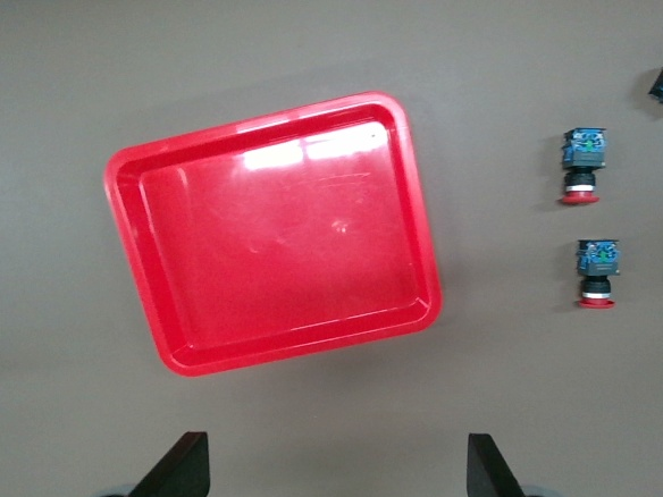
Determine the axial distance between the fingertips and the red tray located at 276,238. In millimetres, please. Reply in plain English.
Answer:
The axial distance from the jaws to the red tray located at 276,238 is 349 mm.
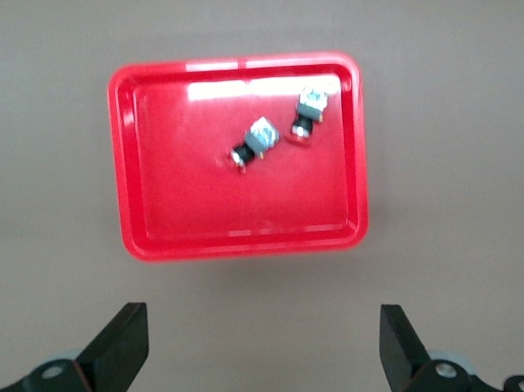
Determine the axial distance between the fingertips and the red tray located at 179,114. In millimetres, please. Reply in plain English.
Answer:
The axial distance from the jaws to the red tray located at 179,114 is 386 mm.
